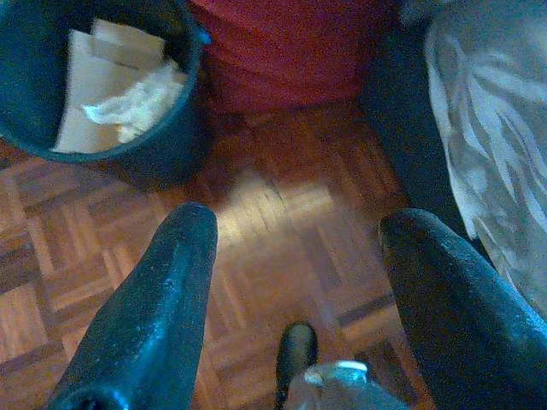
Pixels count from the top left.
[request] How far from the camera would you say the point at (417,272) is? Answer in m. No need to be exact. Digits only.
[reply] 0.08
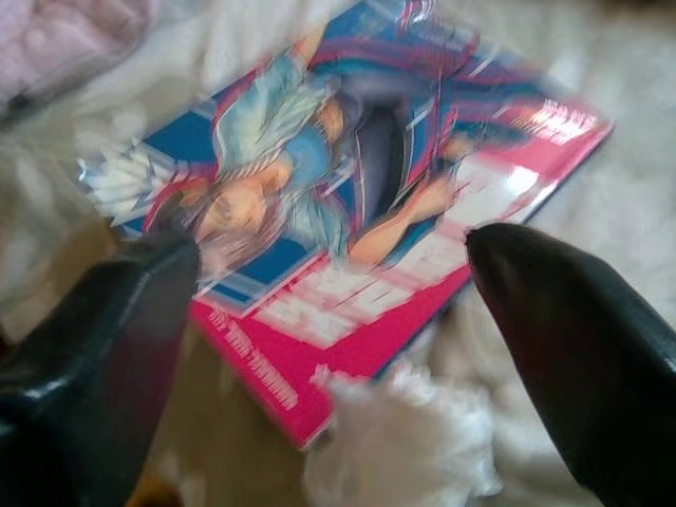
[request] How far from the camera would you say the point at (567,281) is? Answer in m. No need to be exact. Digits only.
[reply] 0.07
